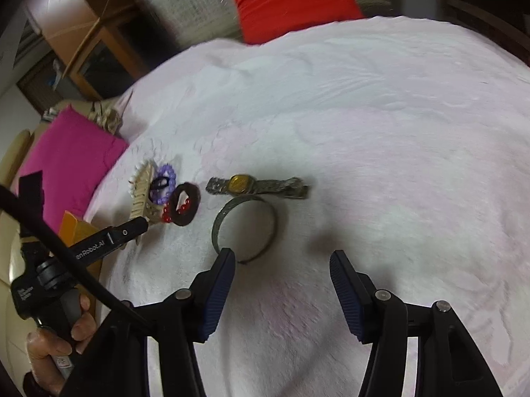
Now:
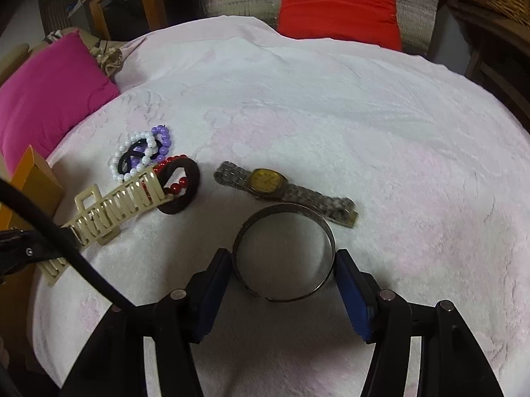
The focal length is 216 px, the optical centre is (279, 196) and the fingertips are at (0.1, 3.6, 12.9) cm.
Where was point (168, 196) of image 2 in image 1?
[180, 215]
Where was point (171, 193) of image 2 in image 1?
[181, 212]
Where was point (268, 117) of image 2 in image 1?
[235, 133]
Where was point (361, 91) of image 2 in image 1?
[312, 78]
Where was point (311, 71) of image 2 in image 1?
[270, 76]
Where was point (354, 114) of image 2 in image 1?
[304, 103]
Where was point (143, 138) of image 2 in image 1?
[155, 178]
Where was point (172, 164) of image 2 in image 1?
[177, 191]
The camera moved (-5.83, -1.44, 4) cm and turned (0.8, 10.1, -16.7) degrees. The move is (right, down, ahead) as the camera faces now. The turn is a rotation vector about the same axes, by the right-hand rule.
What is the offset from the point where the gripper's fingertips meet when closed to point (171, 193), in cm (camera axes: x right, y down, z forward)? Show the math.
In image 1: (181, 212)
Lens distortion: small
Corrected for the turn = (181, 212) rotated by (-0.8, -10.1, 16.7) degrees = (130, 179)
Parallax in x = 130 − 171 = -41 px
Pixels from centre = 130 − 279 = -149 px
Depth = (focal length × move right − pixels from centre × move ahead) / parallax = (216 × (-5.83) − (-149) × 4) / (-41) = (-1259.28 − (-596)) / (-41) = -663.28 / (-41) = 16.2 cm
Right of the camera ≈ -8.9 cm
Down from the camera ≈ -0.3 cm
From the fingertips = (right, down, depth) − fingertips = (-8.9, -0.3, 16.2) − (0.1, 3.6, 12.9) = (-9.0, -3.9, 3.3) cm
Between the fingers? no
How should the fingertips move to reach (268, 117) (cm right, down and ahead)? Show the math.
In image 1: (235, 133)
Lens distortion: small
Corrected for the turn = (235, 133) rotated by (-0.8, -10.1, 16.7) degrees = (215, 117)
Parallax in x = 215 − 268 = -53 px
Pixels from centre = 215 − 279 = -64 px
Depth = (focal length × move right − pixels from centre × move ahead) / parallax = (216 × (-5.83) − (-64) × 4) / (-53) = (-1259.28 − (-256)) / (-53) = -1003.28 / (-53) = 18.9 cm
Right of the camera ≈ -1.0 cm
Down from the camera ≈ -7.3 cm
From the fingertips = (right, down, depth) − fingertips = (-1.0, -7.3, 18.9) − (0.1, 3.6, 12.9) = (-1.1, -10.9, 6.0) cm
Between the fingers? no
